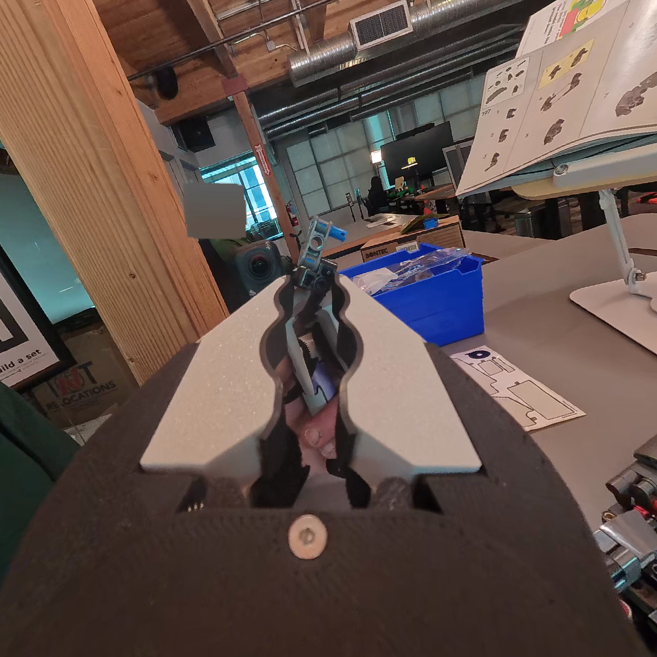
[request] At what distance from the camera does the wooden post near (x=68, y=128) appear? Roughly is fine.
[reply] 48 cm
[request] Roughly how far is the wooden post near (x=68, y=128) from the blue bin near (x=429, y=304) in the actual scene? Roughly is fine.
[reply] 61 cm
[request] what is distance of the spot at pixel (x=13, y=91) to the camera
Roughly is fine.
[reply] 46 cm
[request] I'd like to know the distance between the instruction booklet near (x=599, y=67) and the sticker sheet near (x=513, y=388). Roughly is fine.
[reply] 35 cm
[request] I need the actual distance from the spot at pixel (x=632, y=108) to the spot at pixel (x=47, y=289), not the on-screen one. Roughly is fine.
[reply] 281 cm
